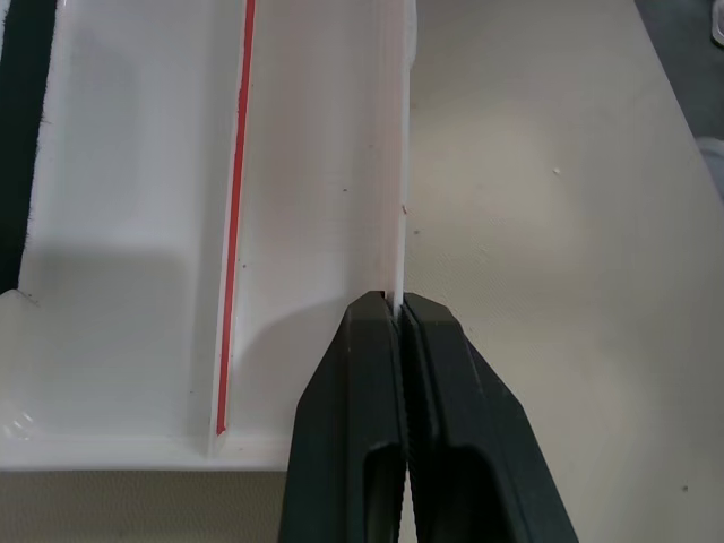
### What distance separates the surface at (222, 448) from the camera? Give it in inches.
3.8 inches

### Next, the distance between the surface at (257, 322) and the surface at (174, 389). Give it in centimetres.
2.4 centimetres

